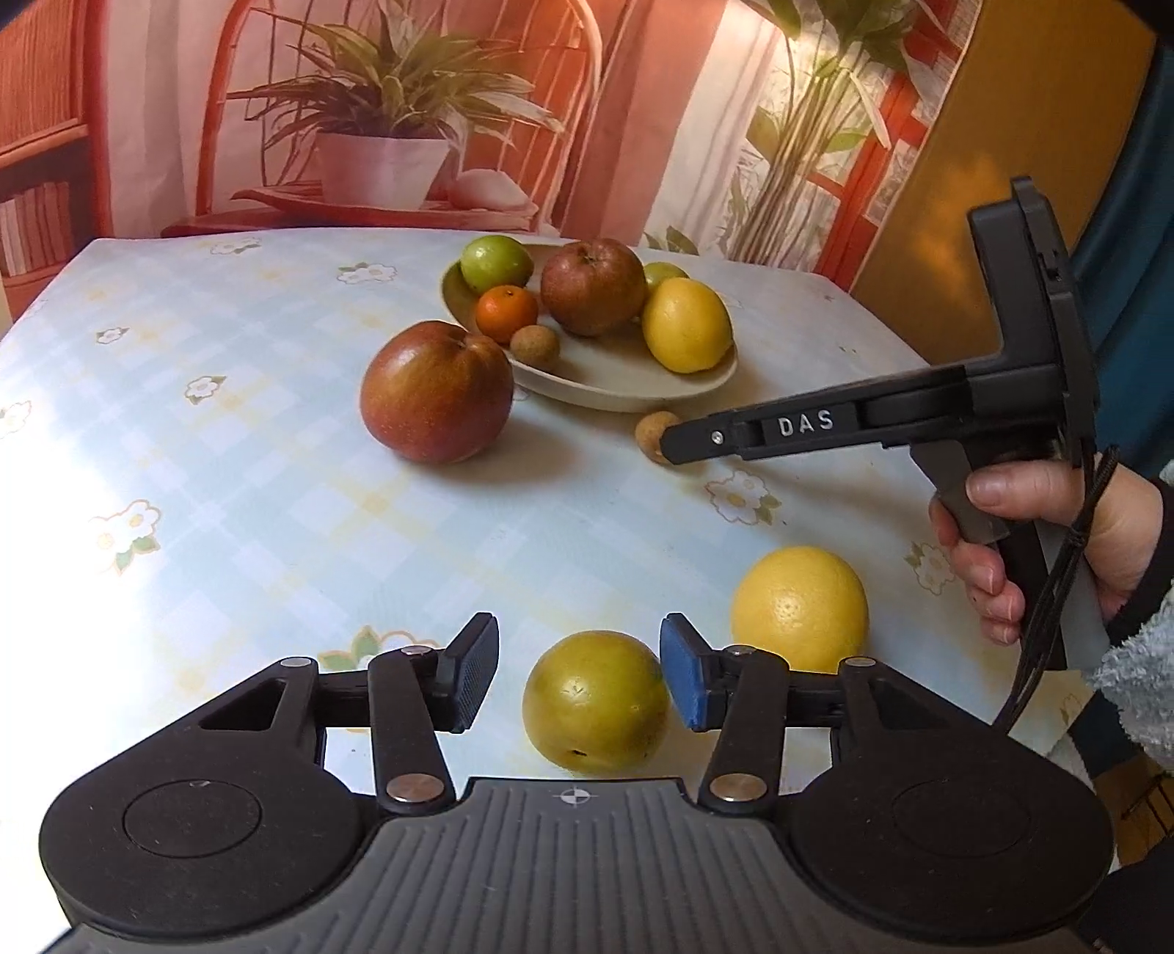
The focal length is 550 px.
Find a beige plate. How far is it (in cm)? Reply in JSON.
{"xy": [609, 372], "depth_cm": 32.5}
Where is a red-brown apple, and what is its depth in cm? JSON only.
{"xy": [438, 389], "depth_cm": 21.1}
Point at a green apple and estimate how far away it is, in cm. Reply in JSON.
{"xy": [491, 260], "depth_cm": 32.4}
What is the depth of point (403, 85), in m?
0.41
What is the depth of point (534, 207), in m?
0.56
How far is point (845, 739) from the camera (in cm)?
7.2
